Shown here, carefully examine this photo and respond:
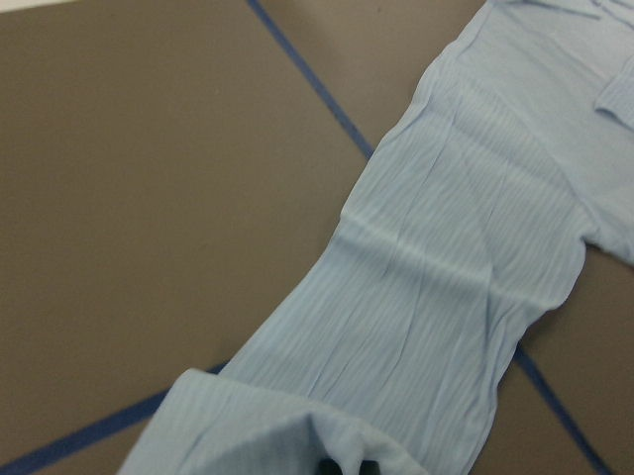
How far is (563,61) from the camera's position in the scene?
1.506 feet

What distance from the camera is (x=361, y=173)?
0.349 metres

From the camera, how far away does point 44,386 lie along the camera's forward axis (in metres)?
0.242

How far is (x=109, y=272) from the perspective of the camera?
28.4 cm

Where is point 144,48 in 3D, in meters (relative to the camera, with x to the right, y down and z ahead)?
(-0.156, -0.172, 0.414)

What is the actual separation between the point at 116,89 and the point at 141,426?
0.897 feet

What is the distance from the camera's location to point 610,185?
36.0cm

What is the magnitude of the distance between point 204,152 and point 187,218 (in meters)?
0.062

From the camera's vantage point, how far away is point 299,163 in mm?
350

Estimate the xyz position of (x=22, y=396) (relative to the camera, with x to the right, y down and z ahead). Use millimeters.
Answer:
(-153, 81, 238)

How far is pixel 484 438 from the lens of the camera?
0.806 feet

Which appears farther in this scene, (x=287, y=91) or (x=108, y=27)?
(x=108, y=27)

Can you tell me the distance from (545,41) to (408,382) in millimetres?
408

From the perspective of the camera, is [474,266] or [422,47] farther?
[422,47]

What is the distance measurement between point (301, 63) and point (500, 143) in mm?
189

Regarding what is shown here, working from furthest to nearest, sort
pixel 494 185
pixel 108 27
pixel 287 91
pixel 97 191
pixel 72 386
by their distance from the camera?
pixel 108 27 → pixel 287 91 → pixel 494 185 → pixel 97 191 → pixel 72 386

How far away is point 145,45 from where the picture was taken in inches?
16.44

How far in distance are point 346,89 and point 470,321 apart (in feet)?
0.753

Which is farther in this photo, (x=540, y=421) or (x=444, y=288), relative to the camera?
(x=444, y=288)

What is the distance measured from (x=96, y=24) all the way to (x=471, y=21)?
0.376m

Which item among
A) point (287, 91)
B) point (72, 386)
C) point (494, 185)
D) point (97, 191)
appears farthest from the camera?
point (287, 91)

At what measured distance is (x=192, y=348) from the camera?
0.855 feet

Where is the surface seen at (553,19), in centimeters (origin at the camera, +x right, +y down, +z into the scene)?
(26.0, -24.4, 50.5)
